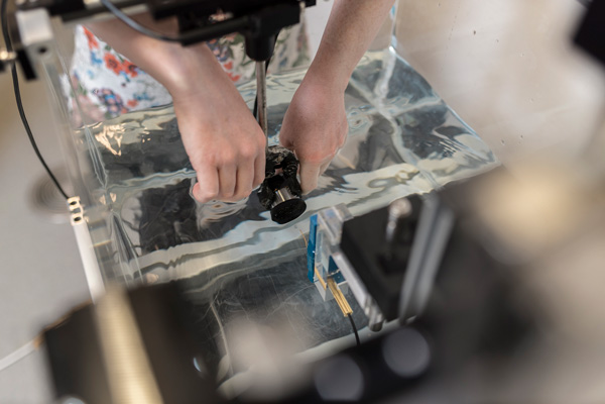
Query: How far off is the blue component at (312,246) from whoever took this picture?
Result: 76.0 cm
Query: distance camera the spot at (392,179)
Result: 91.5 cm
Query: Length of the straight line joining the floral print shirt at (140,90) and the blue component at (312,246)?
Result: 34.2 cm
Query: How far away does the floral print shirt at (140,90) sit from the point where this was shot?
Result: 96.0 cm
